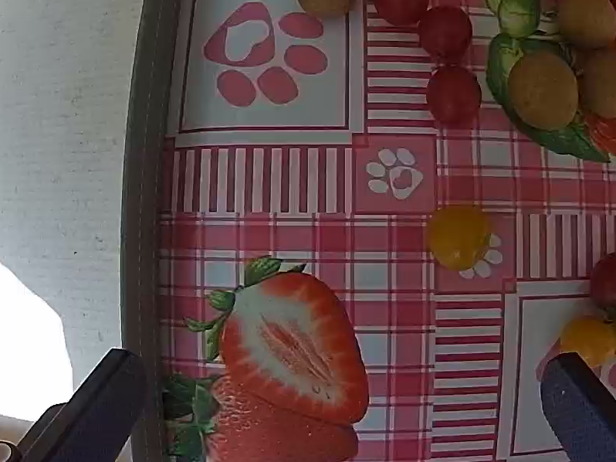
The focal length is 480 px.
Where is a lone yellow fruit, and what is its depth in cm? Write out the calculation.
Position in the image: (458, 236)
Endpoints: (425, 237), (493, 237)
Size in pixels = 493 - 425 = 68 px
True size ~ 2.3 cm
Distance from the camera = focal length * true size / size in pixels = 480 * 2.3 / 68 = 16.2 cm
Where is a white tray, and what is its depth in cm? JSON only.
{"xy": [28, 154], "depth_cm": 17.5}
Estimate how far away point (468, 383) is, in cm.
16.3
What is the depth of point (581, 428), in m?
0.082
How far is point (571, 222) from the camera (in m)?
0.166
